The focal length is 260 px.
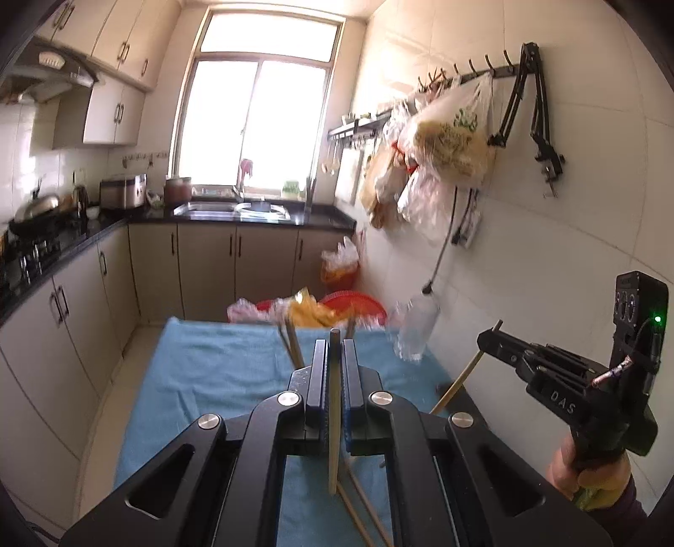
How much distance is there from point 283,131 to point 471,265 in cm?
176.1

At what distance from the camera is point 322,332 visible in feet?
2.253

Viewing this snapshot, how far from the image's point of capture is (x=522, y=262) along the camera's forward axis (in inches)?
20.33

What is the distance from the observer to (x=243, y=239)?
143.4 cm

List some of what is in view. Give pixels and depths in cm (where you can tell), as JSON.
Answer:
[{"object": "blue cloth", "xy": [202, 378], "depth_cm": 44.8}, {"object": "wooden chopstick", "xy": [334, 420]}, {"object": "red basin", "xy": [357, 300], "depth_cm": 112.9}]

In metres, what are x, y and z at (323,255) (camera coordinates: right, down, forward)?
(-0.066, -0.141, 1.442)

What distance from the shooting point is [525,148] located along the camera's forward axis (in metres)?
0.462

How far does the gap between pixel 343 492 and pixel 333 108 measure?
2.168 metres

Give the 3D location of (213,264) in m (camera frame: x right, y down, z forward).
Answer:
(-0.738, -0.095, 1.449)

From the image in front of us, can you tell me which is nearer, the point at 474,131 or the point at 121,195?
the point at 474,131

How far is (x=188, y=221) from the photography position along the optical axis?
129.2cm

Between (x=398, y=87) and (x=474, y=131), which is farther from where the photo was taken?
(x=398, y=87)

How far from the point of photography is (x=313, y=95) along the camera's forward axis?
1.694 meters

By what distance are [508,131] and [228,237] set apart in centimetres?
142.0

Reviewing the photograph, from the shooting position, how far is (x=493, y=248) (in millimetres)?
609

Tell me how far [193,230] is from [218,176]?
2.388ft

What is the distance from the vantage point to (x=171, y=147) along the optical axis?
1.486 meters

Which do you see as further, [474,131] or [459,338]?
[459,338]
